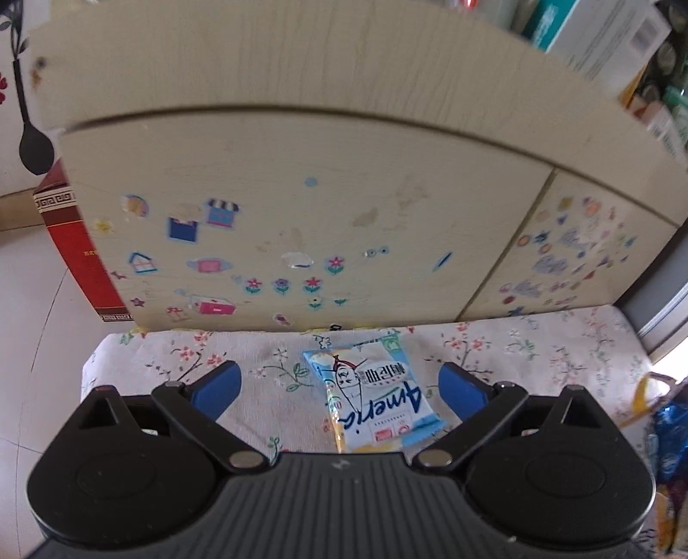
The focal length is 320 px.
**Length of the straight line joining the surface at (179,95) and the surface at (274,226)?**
Looks like 8.4 cm.

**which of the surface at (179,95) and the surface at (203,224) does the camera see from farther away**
The surface at (203,224) lies farther out.

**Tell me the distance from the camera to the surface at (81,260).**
Roughly 35.9 cm.

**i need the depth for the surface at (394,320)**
24.6 cm from the camera.

